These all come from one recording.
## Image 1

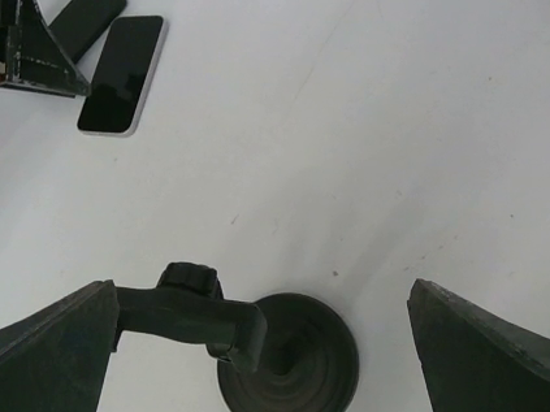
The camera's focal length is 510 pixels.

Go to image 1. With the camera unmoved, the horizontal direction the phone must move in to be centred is right.
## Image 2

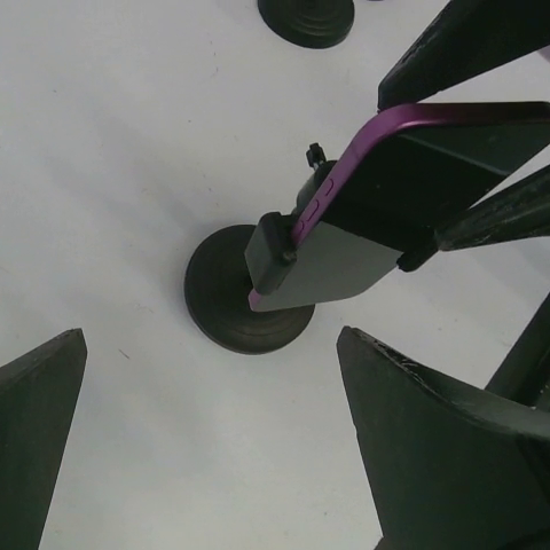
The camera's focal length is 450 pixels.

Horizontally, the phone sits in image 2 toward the right.
